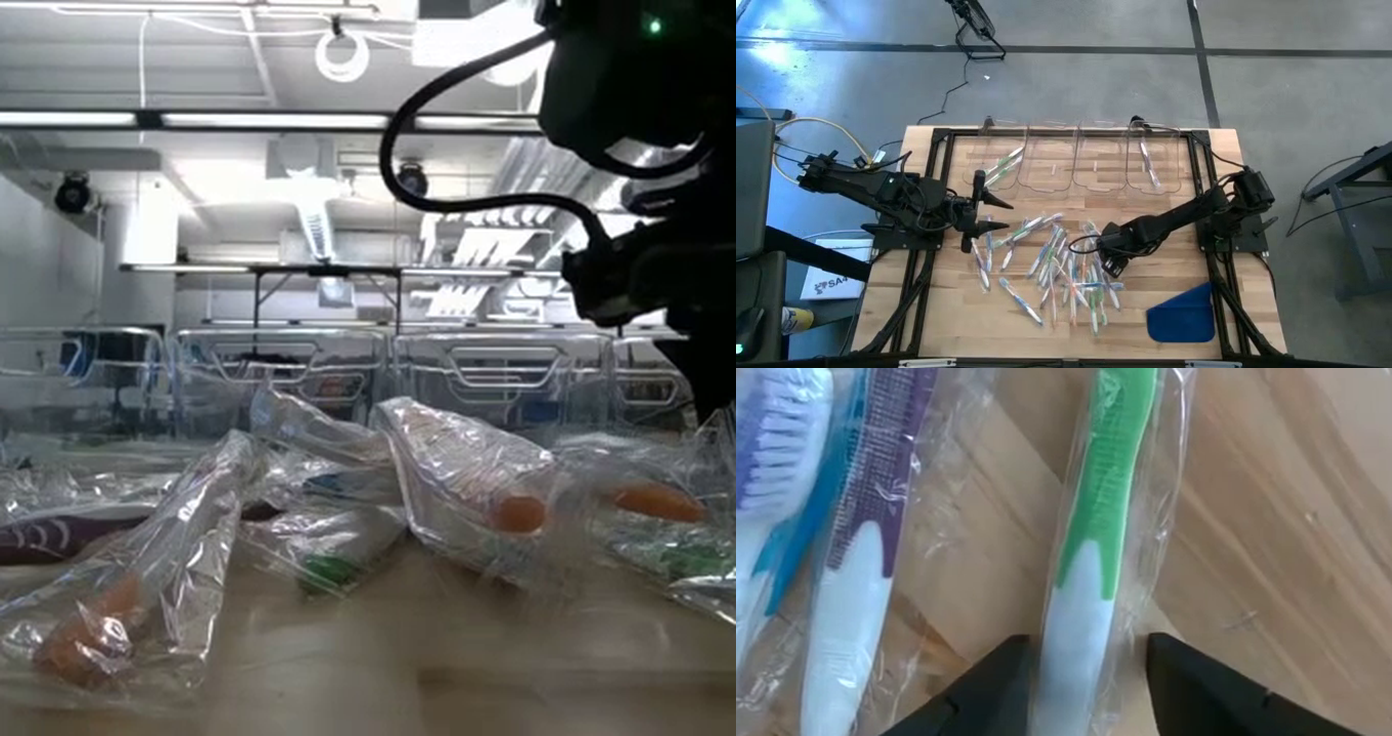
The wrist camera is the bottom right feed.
What is the distance that the fingertips are from the green-and-white toothbrush seen at (1090, 556)? Use a full sentence.
The Euclidean distance from the gripper fingertips to the green-and-white toothbrush seen at (1090, 556) is 3 cm.
